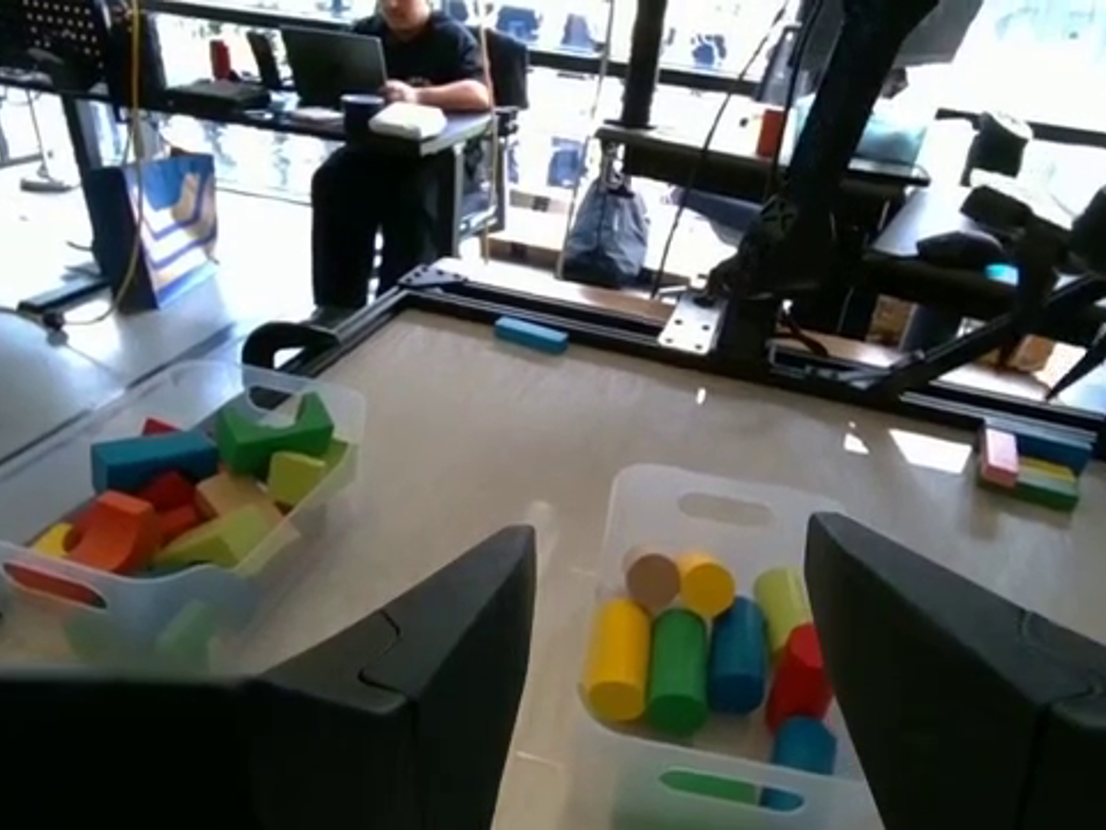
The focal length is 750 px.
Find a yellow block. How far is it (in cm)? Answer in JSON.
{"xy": [611, 688], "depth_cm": 37.0}
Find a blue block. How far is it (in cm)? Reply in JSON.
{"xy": [132, 459], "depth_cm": 41.4}
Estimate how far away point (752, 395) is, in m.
0.73
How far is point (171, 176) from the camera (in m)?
2.75
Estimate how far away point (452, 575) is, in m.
0.08
